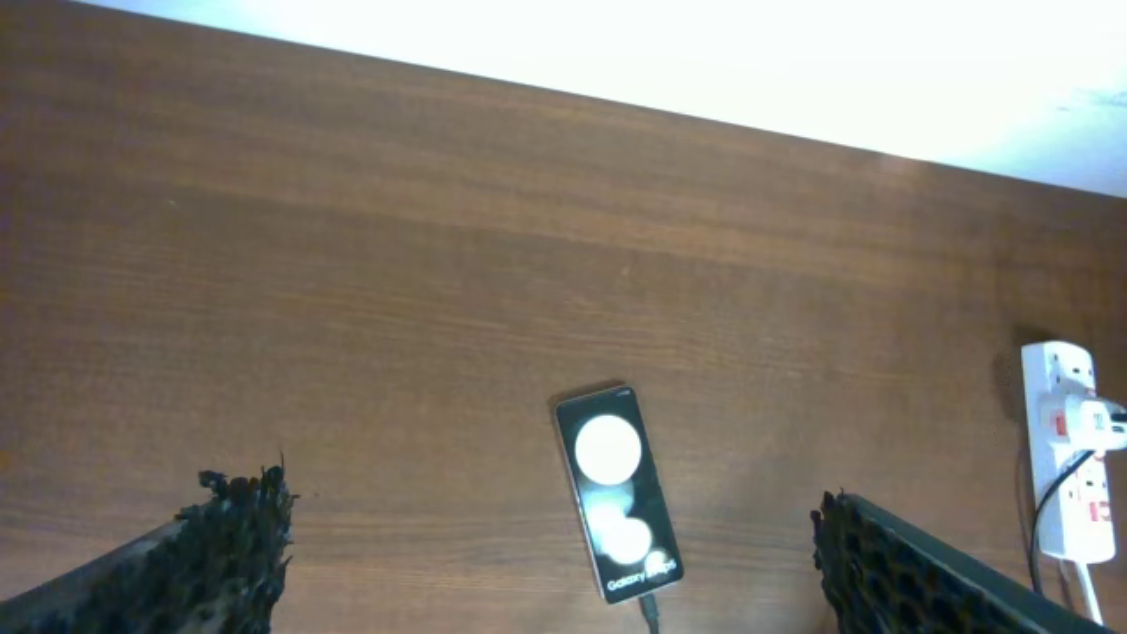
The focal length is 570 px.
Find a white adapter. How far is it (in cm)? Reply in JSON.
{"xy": [1075, 428], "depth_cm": 51.7}
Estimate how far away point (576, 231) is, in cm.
51.7
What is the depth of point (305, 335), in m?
0.452
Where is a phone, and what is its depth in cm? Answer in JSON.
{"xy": [620, 501], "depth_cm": 46.9}
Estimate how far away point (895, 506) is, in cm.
52.4
